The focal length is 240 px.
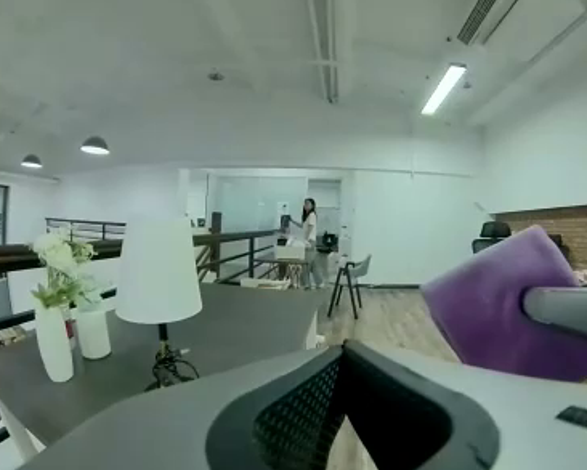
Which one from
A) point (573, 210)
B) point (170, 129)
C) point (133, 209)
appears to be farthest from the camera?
point (133, 209)

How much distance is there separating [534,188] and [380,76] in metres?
2.870

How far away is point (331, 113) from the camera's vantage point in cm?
394.6

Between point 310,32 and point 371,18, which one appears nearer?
point 371,18

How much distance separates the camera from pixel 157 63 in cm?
308.7

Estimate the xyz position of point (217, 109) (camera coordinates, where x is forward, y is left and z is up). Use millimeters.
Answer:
(4164, 1475, 2263)

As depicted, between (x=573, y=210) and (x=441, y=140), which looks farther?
(x=441, y=140)

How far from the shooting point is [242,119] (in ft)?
13.658

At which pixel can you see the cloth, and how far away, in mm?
(512, 307), 138 mm

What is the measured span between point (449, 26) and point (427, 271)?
12.676ft

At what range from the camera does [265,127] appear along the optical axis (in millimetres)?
4145

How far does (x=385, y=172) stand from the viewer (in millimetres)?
3946

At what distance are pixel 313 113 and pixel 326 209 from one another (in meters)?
1.973

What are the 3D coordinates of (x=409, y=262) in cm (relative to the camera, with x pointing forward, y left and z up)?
(402.2, -208.7, -52.4)

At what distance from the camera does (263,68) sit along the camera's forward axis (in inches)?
129.25

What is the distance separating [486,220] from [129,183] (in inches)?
289.92

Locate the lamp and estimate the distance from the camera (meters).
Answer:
(159, 279), 0.396 meters

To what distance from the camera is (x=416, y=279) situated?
4018 mm

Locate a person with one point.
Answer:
(307, 230)

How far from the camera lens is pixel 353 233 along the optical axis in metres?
4.195
